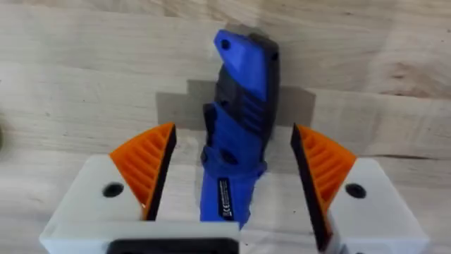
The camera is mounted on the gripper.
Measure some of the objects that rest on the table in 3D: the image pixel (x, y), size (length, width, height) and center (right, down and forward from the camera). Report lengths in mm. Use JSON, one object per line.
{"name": "blue cordless screwdriver", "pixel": [239, 121], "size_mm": [166, 51, 42], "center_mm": [9, 9, 213]}

